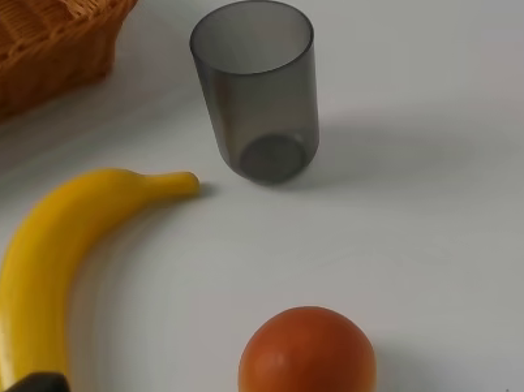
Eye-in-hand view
Question: If this photo were mirrored by mistake, on which side of the grey translucent cup at pixel <254, 91> would the yellow banana at pixel <48, 253> appear, left or right?
Answer: right

Question: From the camera's view, which side of the orange-red peach-like fruit at pixel <306, 377> faces away from the yellow banana at pixel <48, 253>, left or right, so a sideways reach there won't hit the yellow banana at pixel <48, 253>?
Answer: right

